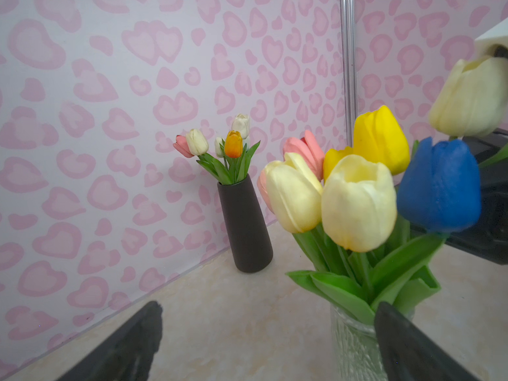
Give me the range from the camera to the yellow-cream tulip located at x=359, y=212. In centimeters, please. approx. 9.4 centimeters
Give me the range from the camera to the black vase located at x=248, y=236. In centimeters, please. approx. 48.2 centimeters
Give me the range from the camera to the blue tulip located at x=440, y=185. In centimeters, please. approx. 10.2 centimeters
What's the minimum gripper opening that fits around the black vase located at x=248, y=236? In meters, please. approx. 0.085 meters
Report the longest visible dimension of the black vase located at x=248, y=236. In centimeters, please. approx. 20.4 centimeters
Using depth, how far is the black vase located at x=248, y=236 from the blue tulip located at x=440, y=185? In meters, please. approx. 0.411 meters
